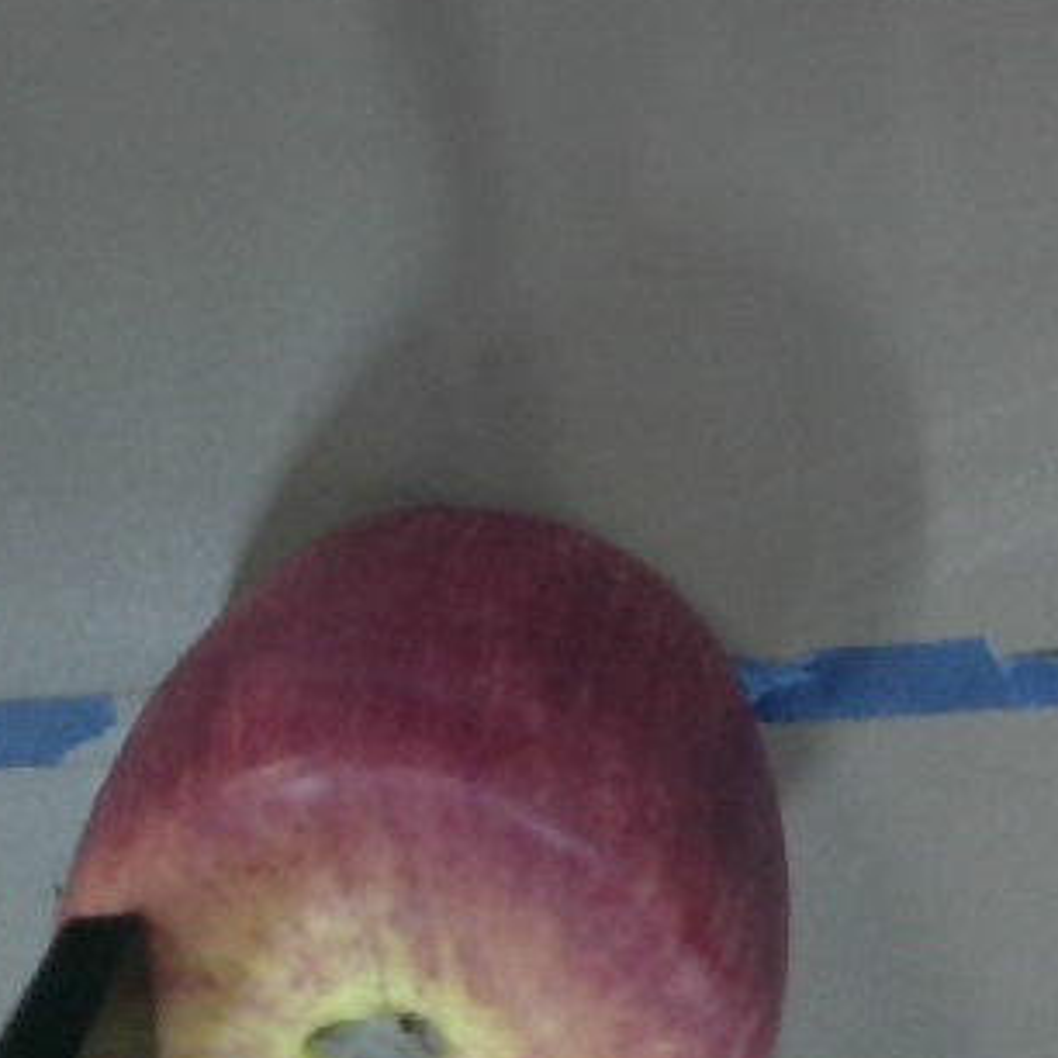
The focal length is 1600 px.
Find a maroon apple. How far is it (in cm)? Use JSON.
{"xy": [440, 821], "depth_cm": 13.8}
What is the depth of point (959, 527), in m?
0.184
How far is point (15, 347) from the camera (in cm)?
18.9
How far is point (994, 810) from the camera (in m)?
0.195
